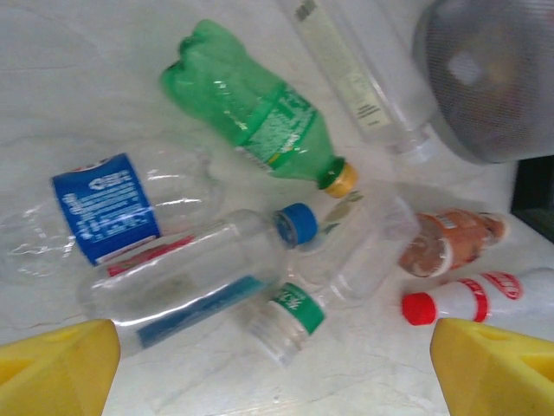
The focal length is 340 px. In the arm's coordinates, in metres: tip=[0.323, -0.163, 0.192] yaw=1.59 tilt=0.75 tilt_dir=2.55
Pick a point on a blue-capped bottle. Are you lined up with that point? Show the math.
Blue-capped bottle: pixel (195, 282)
Spot straight below the gripper: (177, 295)
Gap right in the image ≈ 0.011 m
Gap up in the image ≈ 0.006 m
Image right, in the arm's axes = (cos(yaw), sin(yaw)) = (cos(1.59), sin(1.59)) = (-0.019, 1.000)
Image up, in the arm's axes = (-sin(yaw), cos(yaw)) = (-1.000, -0.019)
Move = gap right * image right + gap up * image up = 0.011 * (-0.019, 1.000) + 0.006 * (-1.000, -0.019) = (-0.006, 0.011) m
Target = tip + move = (0.323, -0.163) + (-0.006, 0.011) = (0.317, -0.152) m
Length of the move = sqrt((-0.006)^2 + 0.011^2) = 0.013 m
Lined up (within 0.02 m)? 0.013 < 0.02, so yes
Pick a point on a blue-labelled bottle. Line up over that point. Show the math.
Blue-labelled bottle: pixel (104, 208)
Spot straight below the gripper: (177, 295)
Gap right in the image ≈ -0.041 m
Gap up in the image ≈ 0.047 m
Image right, in the arm's axes = (cos(yaw), sin(yaw)) = (cos(1.59), sin(1.59)) = (-0.019, 1.000)
Image up, in the arm's axes = (-sin(yaw), cos(yaw)) = (-1.000, -0.019)
Move = gap right * image right + gap up * image up = -0.041 * (-0.019, 1.000) + 0.047 * (-1.000, -0.019) = (-0.046, -0.042) m
Target = tip + move = (0.323, -0.163) + (-0.046, -0.042) = (0.277, -0.205) m
Length of the move = sqrt((-0.046)^2 + (-0.042)^2) = 0.062 m
Lined up to begin with (within 0.02 m)? 0.062 >= 0.02, so no
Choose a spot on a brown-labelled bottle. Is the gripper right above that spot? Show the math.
Brown-labelled bottle: pixel (441, 243)
Spot straight below the gripper: (177, 295)
Gap right in the image ≈ 0.213 m
Gap up in the image ≈ 0.031 m
Image right, in the arm's axes = (cos(yaw), sin(yaw)) = (cos(1.59), sin(1.59)) = (-0.019, 1.000)
Image up, in the arm's axes = (-sin(yaw), cos(yaw)) = (-1.000, -0.019)
Move = gap right * image right + gap up * image up = 0.213 * (-0.019, 1.000) + 0.031 * (-1.000, -0.019) = (-0.035, 0.212) m
Target = tip + move = (0.323, -0.163) + (-0.035, 0.212) = (0.288, 0.049) m
Length of the move = sqrt((-0.035)^2 + 0.212^2) = 0.215 m
Lined up (within 0.02 m)? 0.215 >= 0.02, so no
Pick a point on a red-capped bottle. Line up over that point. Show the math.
Red-capped bottle: pixel (479, 299)
Spot straight below the gripper: (177, 295)
Gap right in the image ≈ 0.290 m
Gap up in the image ≈ -0.022 m
Image right, in the arm's axes = (cos(yaw), sin(yaw)) = (cos(1.59), sin(1.59)) = (-0.019, 1.000)
Image up, in the arm's axes = (-sin(yaw), cos(yaw)) = (-1.000, -0.019)
Move = gap right * image right + gap up * image up = 0.290 * (-0.019, 1.000) + (-0.022) * (-1.000, -0.019) = (0.016, 0.290) m
Target = tip + move = (0.323, -0.163) + (0.016, 0.290) = (0.339, 0.127) m
Length of the move = sqrt(0.016^2 + 0.290^2) = 0.290 m
Lined up to begin with (within 0.02 m)? 0.290 >= 0.02, so no
